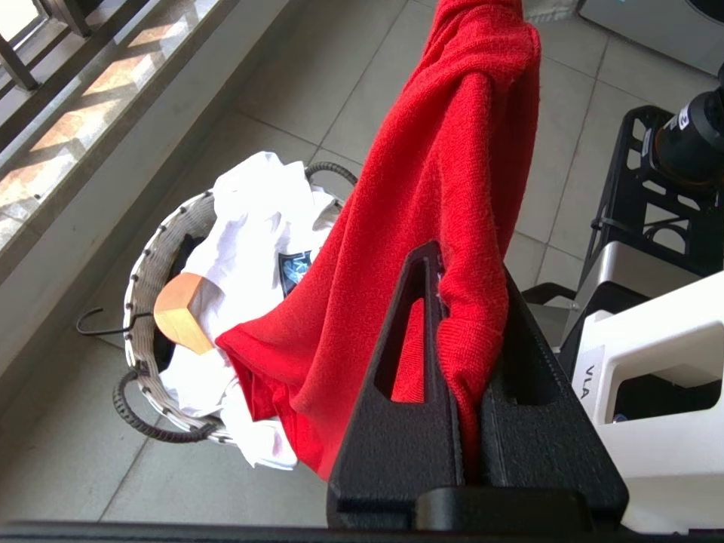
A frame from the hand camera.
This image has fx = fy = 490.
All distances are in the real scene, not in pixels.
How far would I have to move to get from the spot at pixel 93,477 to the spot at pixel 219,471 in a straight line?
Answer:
Around 8.4 inches.
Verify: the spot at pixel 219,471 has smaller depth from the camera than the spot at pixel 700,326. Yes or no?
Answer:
No.
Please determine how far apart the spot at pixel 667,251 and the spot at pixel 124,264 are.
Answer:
Around 39.0 inches.
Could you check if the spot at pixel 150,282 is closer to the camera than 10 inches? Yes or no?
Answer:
No.
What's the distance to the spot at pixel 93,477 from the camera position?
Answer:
Around 35.6 inches.
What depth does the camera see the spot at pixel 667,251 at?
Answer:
Around 21.0 inches.
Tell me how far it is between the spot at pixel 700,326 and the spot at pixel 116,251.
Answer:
Around 40.7 inches.
